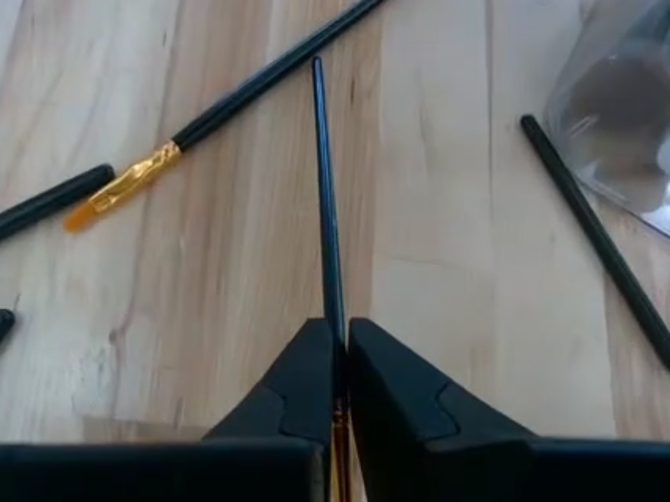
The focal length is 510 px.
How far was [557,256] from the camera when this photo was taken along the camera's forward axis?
0.190m

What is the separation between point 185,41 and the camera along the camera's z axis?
0.590ft

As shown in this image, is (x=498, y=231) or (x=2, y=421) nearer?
(x=2, y=421)

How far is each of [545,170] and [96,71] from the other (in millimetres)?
167

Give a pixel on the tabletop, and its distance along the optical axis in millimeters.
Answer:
(193, 283), 157 millimeters

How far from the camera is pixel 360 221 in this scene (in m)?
0.176

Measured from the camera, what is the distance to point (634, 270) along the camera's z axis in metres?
0.196

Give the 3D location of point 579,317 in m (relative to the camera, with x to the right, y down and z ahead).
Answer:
(0.085, 0.023, 0.185)

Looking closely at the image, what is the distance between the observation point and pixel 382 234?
17.7 centimetres

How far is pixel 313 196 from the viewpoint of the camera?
175 mm

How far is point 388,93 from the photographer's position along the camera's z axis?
19.3cm

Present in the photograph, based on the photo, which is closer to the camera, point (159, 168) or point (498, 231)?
point (159, 168)

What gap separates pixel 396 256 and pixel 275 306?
45 mm

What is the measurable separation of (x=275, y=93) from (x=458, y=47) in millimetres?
78

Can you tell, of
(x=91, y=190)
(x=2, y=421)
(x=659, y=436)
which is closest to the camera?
(x=2, y=421)

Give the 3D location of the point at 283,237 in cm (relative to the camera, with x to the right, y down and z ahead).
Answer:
(-1.8, -0.4, 16.8)

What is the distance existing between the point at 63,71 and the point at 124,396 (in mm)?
111

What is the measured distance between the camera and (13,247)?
0.483 feet
